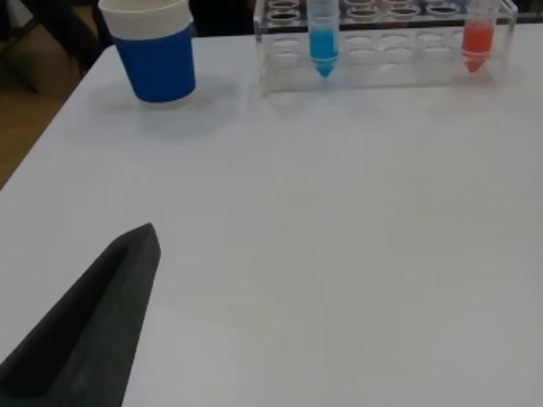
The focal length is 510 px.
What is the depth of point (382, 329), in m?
0.278
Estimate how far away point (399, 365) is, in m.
0.261
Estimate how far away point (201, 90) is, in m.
0.503
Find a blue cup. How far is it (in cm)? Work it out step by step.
Pixel: (160, 79)
Opposite edges: (118, 49), (192, 39)
Span in the image = sqrt((192 - 118)^2 + (49 - 39)^2) = 75 px
Actual span ≈ 6.4 cm
Depth = focal length * actual span / span in the image = 510 * 6.4 / 75 = 43.5 cm
